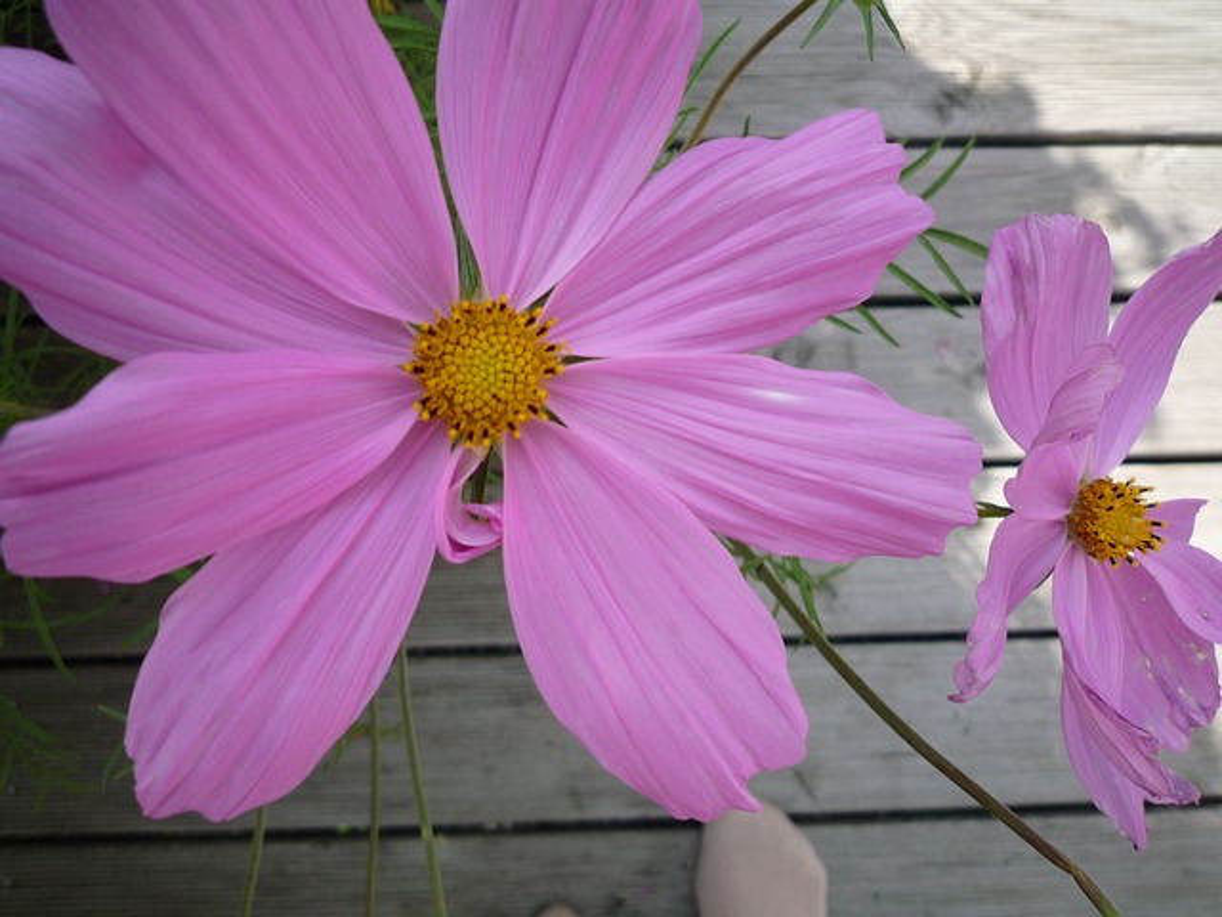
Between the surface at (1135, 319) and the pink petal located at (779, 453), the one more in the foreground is the pink petal located at (779, 453).
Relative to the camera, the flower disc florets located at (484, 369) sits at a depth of 0.13 m.
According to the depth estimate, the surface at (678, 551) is 0.13 m from the camera.
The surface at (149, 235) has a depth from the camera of 0.11 m.
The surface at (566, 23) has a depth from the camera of 0.12 m.
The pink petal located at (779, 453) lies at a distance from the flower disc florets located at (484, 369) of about 0.03 m.
